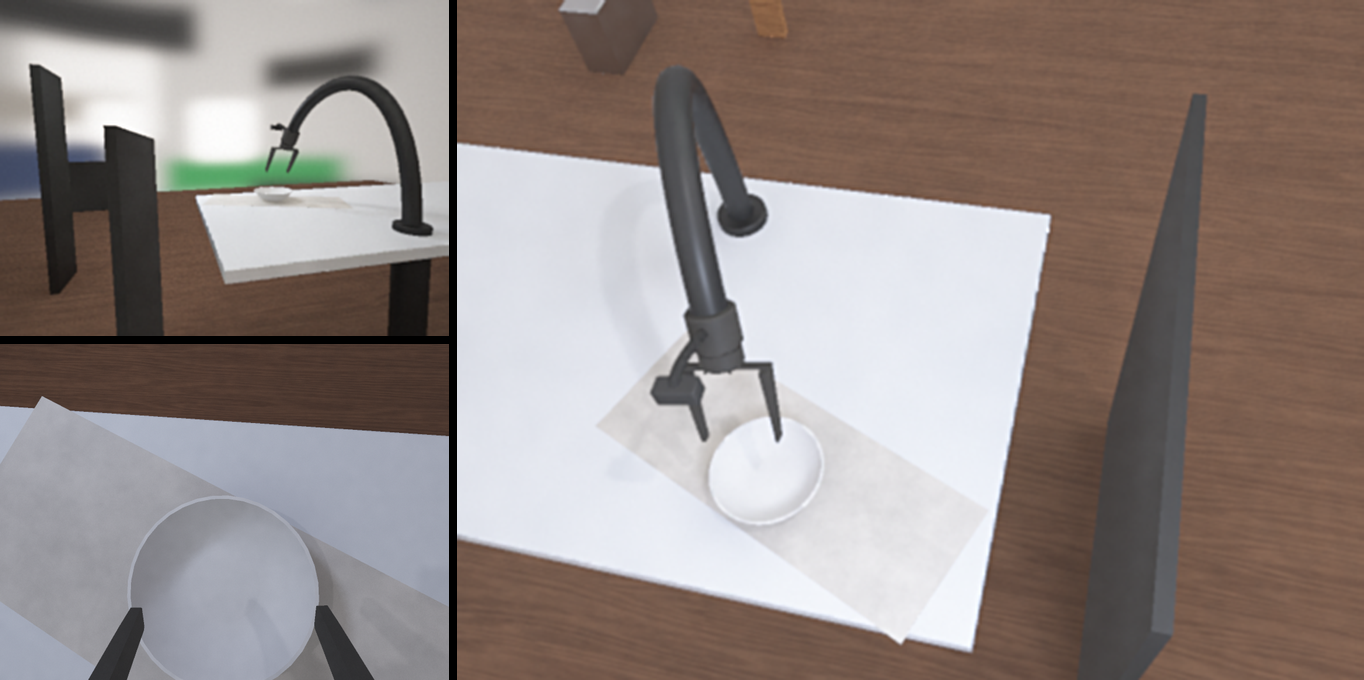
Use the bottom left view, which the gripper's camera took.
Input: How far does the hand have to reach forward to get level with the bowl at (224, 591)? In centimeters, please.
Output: Around 10.5 cm to go.
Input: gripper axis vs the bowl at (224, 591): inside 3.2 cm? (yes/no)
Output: No.
